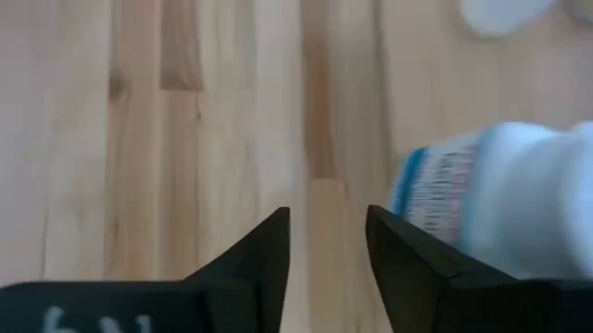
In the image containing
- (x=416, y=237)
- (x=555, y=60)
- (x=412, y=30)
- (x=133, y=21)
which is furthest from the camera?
(x=555, y=60)

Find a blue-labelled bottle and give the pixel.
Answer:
(500, 199)

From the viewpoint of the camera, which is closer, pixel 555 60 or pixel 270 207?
pixel 270 207

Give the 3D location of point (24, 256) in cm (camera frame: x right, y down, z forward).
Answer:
(-22.4, 7.1, 24.3)

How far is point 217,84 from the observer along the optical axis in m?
0.283

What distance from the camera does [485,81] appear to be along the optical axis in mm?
333

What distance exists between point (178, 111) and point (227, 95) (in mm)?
47

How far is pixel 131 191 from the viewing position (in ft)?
0.857

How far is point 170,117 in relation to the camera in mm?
273

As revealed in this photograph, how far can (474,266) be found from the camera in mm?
63

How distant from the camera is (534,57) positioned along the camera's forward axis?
0.346 meters

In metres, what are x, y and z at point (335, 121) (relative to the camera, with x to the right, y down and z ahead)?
(0.035, -0.047, 0.298)

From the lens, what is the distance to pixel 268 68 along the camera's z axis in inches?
11.53

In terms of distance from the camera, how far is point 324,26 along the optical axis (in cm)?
30.7

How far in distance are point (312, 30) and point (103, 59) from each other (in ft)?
0.648

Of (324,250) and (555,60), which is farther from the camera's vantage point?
(555,60)

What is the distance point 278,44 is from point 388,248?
0.861 feet

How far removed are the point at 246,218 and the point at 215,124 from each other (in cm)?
9.2
